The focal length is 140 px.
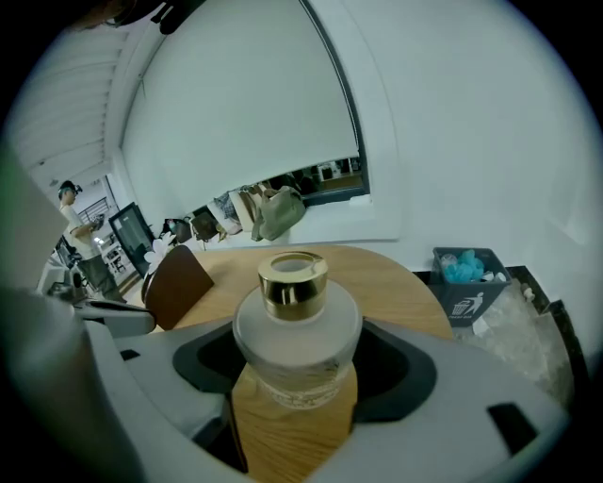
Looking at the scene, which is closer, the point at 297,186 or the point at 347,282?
the point at 347,282

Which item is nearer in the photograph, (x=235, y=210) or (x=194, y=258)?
(x=194, y=258)

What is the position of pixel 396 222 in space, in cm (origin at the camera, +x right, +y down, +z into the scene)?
(36.5, -8.0, 48.6)

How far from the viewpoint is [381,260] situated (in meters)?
0.230

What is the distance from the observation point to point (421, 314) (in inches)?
5.13

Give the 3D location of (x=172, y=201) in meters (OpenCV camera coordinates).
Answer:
(-1.480, -0.481, 1.279)

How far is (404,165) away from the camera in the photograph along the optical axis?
0.375 metres

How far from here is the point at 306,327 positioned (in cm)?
6.8

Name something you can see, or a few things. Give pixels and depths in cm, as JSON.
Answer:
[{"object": "container", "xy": [295, 326], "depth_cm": 6.8}]

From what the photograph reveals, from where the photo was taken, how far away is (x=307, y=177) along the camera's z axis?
105.0 cm

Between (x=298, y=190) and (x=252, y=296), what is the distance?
108.5 centimetres

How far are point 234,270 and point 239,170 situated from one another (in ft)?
2.470

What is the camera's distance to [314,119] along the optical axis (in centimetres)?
54.7

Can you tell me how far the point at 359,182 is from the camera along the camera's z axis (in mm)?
823

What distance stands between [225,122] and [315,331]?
1097 millimetres

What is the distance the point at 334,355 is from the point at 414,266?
0.711 meters

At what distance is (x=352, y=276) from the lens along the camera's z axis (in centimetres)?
22.0

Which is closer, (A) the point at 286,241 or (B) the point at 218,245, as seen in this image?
(A) the point at 286,241
